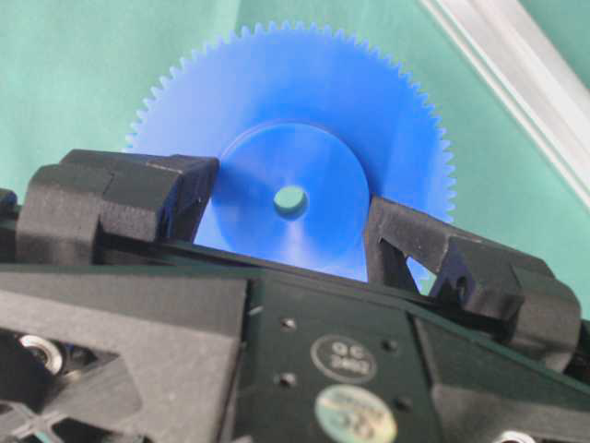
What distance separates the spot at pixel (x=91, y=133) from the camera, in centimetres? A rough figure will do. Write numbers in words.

thirty centimetres

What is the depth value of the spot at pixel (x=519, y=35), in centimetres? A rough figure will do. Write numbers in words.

twenty-nine centimetres

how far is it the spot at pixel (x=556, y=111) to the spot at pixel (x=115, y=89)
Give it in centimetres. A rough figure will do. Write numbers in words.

twenty-two centimetres

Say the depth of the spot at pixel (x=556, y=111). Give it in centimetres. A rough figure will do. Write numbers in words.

thirty centimetres

